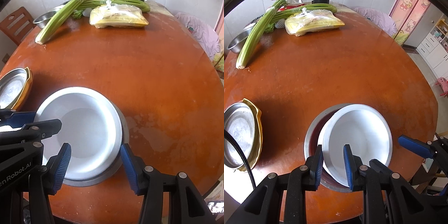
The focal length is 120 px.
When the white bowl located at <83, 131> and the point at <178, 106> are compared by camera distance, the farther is the point at <178, 106>.
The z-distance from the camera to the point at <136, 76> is 10.2 in.
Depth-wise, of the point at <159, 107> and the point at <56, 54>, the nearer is the point at <159, 107>.
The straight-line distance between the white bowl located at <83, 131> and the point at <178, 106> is 8.0 in.
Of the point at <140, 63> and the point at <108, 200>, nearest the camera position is the point at <108, 200>.
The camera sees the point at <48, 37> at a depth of 13.1 in.
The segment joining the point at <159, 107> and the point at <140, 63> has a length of 5.0 in.
